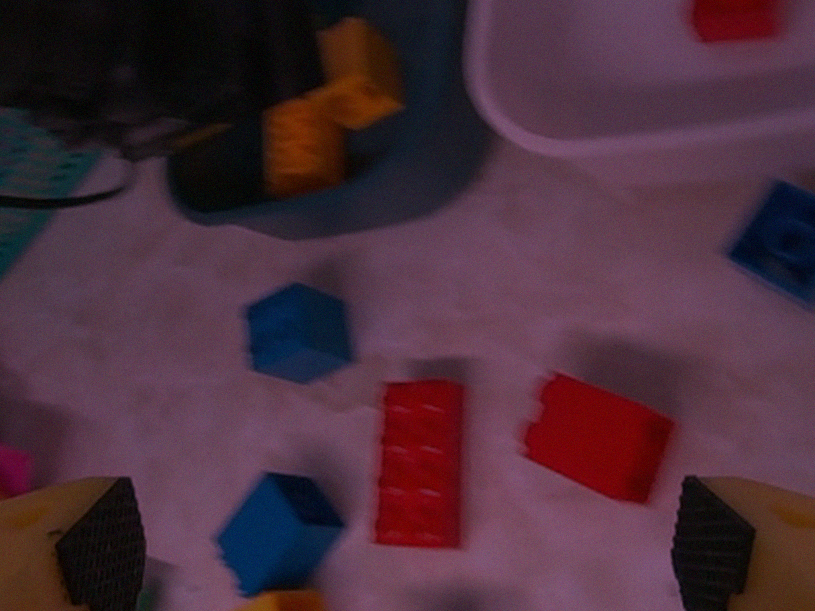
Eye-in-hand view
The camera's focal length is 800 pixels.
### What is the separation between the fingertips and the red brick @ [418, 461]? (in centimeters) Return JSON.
{"result_cm": 22.7}

